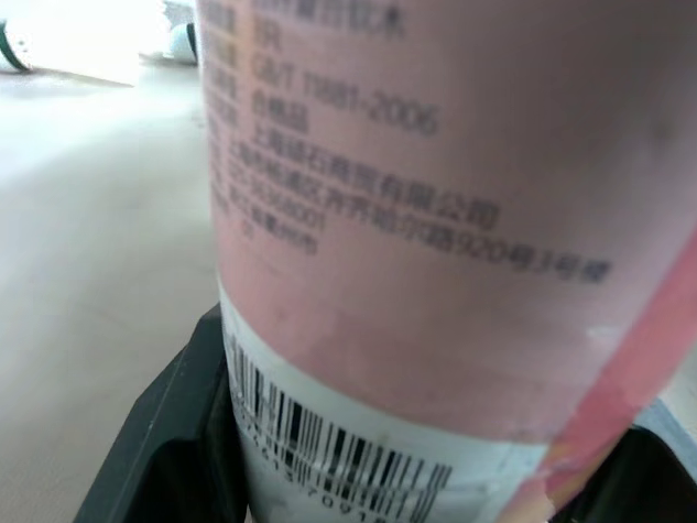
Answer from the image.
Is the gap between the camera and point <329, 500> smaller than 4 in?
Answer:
Yes.
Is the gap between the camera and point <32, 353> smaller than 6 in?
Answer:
Yes.
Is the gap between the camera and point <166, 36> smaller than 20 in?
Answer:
Yes.
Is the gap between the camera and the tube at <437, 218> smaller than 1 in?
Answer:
No.
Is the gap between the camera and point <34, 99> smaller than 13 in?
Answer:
Yes.
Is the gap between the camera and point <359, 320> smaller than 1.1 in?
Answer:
No.
